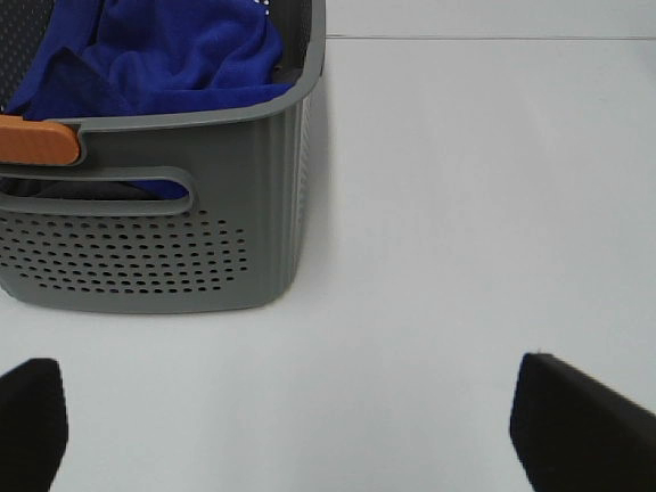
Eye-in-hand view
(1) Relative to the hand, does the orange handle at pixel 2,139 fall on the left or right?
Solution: left
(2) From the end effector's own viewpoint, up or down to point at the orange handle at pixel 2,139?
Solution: up
